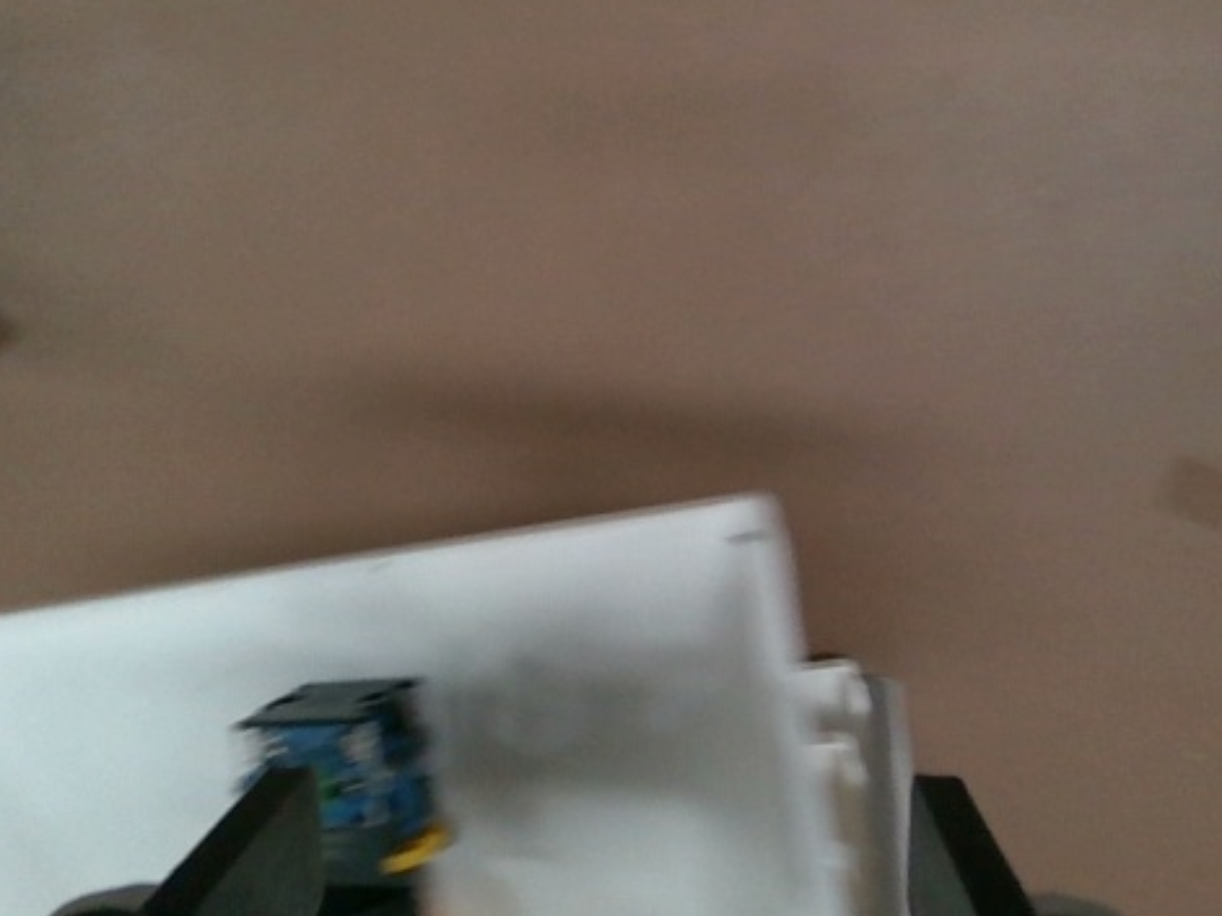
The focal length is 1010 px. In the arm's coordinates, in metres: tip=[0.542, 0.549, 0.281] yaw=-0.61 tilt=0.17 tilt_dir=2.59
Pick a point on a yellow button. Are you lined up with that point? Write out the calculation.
Yellow button: at (416, 849)
Going straight down, the gripper lands at: (697, 634)
Offset right in the picture: about -0.065 m
Offset up in the picture: about -0.049 m
Picture right, in the arm's axes = (cos(yaw), sin(yaw)) = (cos(-0.61), sin(-0.61)) = (0.820, -0.573)
Picture up, in the arm's axes = (-sin(yaw), cos(yaw)) = (0.573, 0.820)
Move = offset right * picture right + offset up * picture up = -0.065 * (0.820, -0.573) + (-0.049) * (0.573, 0.820) = (-0.081, -0.003) m
New position = tip + move = (0.542, 0.549) + (-0.081, -0.003) = (0.461, 0.546) m
Distance to move = sqrt((-0.081)^2 + (-0.003)^2) = 0.081 m
Lined up (within 0.02 m)? 0.081 >= 0.02, so no
